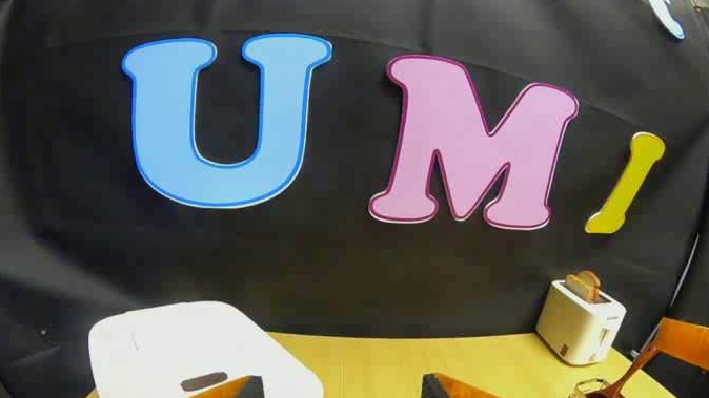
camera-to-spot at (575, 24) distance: 449mm
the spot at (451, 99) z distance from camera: 480mm
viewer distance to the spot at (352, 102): 477mm
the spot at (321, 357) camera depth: 599mm
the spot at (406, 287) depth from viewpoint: 617mm
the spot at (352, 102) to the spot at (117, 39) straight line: 420mm
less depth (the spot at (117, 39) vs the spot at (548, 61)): the spot at (117, 39)
